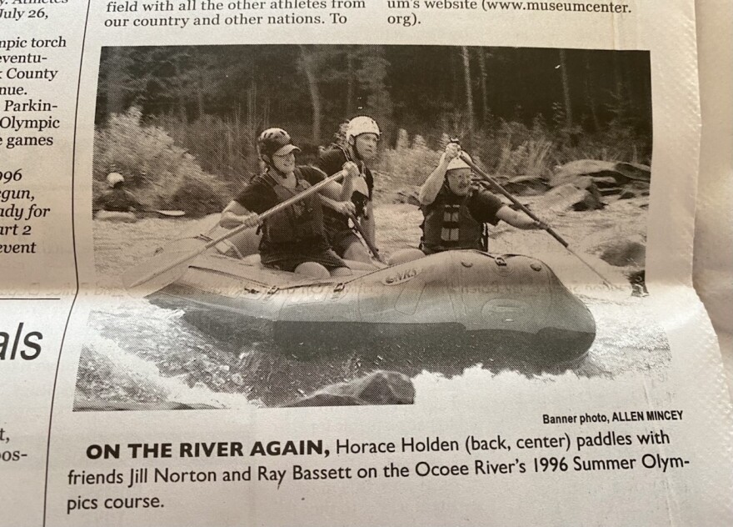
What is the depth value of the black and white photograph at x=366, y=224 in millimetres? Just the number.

205

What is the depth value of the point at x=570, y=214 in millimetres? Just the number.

206

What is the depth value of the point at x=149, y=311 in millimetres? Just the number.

201

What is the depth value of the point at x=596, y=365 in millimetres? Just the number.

198

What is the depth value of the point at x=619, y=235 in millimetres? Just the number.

206

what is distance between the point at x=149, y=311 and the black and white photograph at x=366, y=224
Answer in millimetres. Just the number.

52

